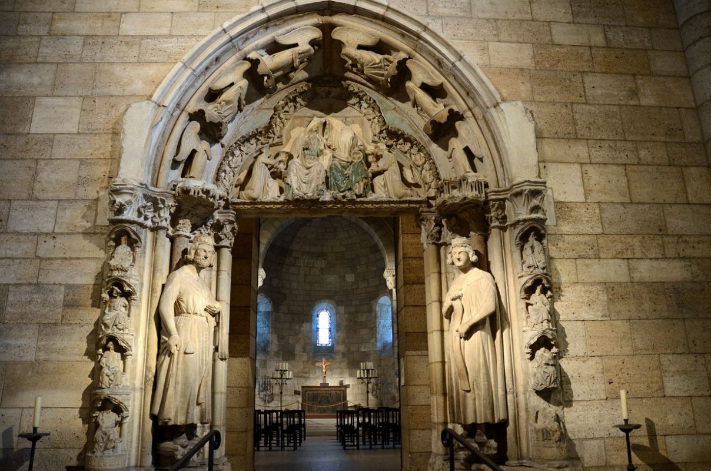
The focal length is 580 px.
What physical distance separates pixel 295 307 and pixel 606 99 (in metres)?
10.0

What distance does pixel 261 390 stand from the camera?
512 inches

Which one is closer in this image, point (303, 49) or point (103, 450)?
point (103, 450)

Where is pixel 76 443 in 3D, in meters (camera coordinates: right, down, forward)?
(-2.05, 1.53, 4.26)

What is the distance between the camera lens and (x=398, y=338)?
643cm

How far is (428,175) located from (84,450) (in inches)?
144

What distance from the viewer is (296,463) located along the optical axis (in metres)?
7.27

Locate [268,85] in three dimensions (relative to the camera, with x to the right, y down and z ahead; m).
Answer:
(-0.82, -1.42, 5.49)

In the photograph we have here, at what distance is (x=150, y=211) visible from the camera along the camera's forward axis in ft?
15.1

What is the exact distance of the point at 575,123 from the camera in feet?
16.9

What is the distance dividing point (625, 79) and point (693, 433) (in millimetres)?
3085

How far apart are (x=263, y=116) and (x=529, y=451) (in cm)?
375

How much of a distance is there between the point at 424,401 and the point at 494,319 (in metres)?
1.73

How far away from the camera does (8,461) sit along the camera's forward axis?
4219mm

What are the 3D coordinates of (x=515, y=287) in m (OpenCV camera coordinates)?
(1.29, 0.42, 4.66)

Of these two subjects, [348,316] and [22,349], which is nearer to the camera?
[22,349]

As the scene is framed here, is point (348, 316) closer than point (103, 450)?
No

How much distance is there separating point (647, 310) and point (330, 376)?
33.4 ft

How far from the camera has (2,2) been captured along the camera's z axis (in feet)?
17.3

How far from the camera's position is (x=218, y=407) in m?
4.90

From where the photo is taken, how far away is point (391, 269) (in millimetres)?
10633

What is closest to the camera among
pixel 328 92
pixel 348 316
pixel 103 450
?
pixel 103 450

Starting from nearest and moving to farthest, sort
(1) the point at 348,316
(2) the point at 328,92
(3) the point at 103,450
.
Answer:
(3) the point at 103,450 → (2) the point at 328,92 → (1) the point at 348,316
